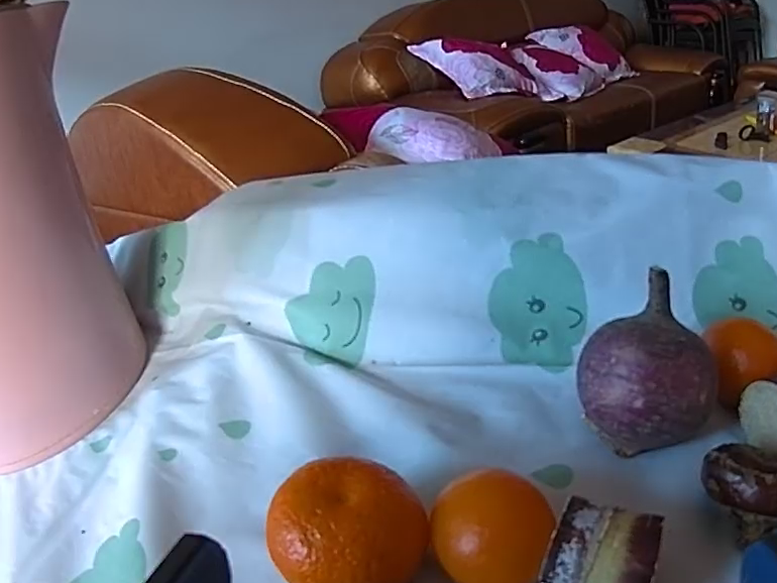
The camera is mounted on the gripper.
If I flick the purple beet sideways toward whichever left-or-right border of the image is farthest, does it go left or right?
left
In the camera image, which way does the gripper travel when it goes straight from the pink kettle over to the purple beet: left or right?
right
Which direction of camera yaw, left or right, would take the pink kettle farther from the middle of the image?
right
